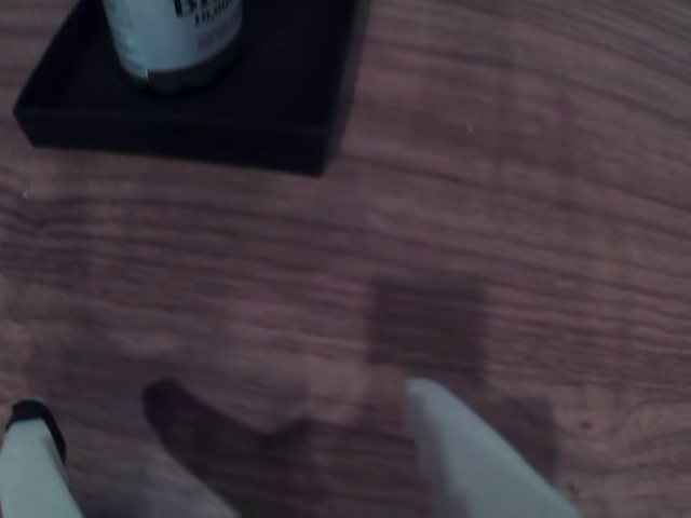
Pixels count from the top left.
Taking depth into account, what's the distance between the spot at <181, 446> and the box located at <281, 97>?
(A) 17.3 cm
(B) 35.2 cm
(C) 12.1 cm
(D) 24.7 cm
(A) 17.3 cm
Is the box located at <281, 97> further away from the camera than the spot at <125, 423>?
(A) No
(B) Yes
(B) Yes
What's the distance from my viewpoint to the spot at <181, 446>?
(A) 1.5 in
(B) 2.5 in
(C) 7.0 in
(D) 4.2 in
(C) 7.0 in
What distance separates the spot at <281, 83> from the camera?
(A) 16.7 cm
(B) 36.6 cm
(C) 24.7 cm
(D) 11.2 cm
(C) 24.7 cm
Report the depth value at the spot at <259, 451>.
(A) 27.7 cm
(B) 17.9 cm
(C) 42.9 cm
(B) 17.9 cm
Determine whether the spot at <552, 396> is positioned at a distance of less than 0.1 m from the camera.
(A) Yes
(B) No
(B) No
